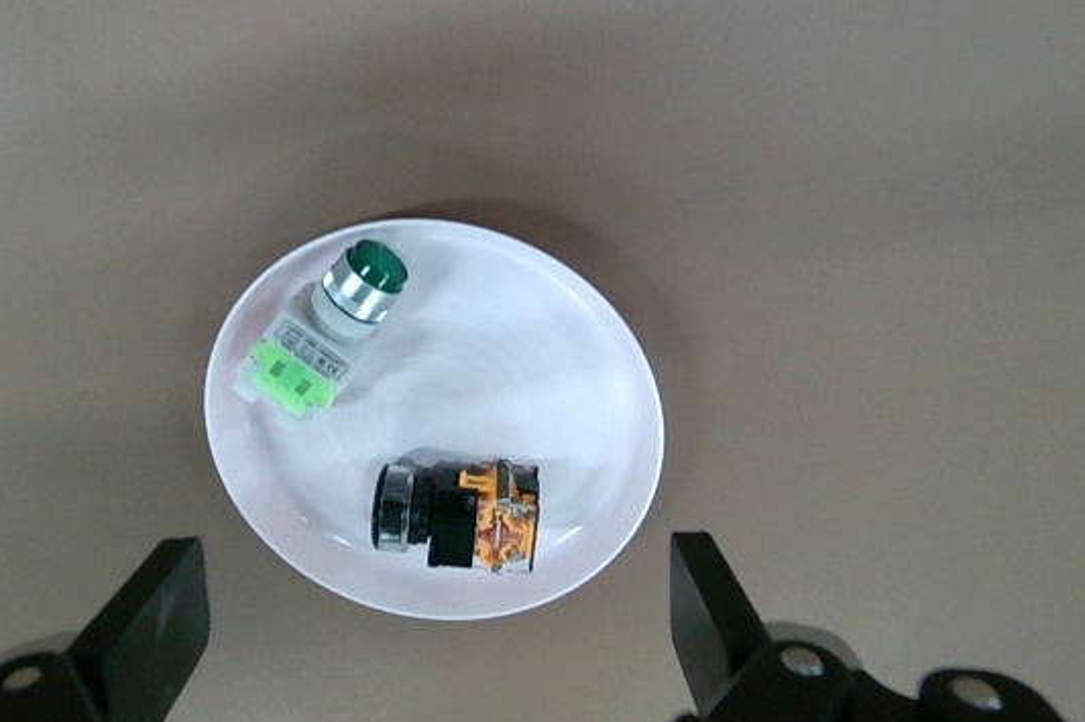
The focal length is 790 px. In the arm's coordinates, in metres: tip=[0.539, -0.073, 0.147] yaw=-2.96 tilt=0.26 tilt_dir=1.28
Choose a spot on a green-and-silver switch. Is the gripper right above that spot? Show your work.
Green-and-silver switch: pixel (330, 320)
Spot straight below the gripper: (502, 285)
Gap right in the picture ≈ -0.061 m
Gap up in the picture ≈ -0.006 m
Picture right, in the arm's axes = (cos(yaw), sin(yaw)) = (cos(-2.96), sin(-2.96)) = (-0.984, -0.181)
Picture up, in the arm's axes = (-sin(yaw), cos(yaw)) = (0.181, -0.984)
Move = gap right · picture right + gap up · picture up = -0.061 · (-0.984, -0.181) + (-0.006) · (0.181, -0.984) = (0.059, 0.017) m
Goal = tip + move = (0.539, -0.073) + (0.059, 0.017) = (0.598, -0.056) m
Length of the move = √(0.059² + 0.017²) = 0.061 m
Lined up (within 0.02 m)? 0.061 ≥ 0.02, so no
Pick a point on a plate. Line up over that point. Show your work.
Plate: pixel (587, 379)
Spot straight below the gripper: (502, 285)
Gap right in the picture ≈ 0.033 m
Gap up in the picture ≈ -0.040 m
Picture right, in the arm's axes = (cos(yaw), sin(yaw)) = (cos(-2.96), sin(-2.96)) = (-0.984, -0.181)
Picture up, in the arm's axes = (-sin(yaw), cos(yaw)) = (0.181, -0.984)
Move = gap right · picture right + gap up · picture up = 0.033 · (-0.984, -0.181) + (-0.040) · (0.181, -0.984) = (-0.040, 0.033) m
Goal = tip + move = (0.539, -0.073) + (-0.040, 0.033) = (0.499, -0.040) m
Length of the move = √((-0.040)² + 0.033²) = 0.052 m
Lined up before moving (within 0.02 m)? 0.052 ≥ 0.02, so no
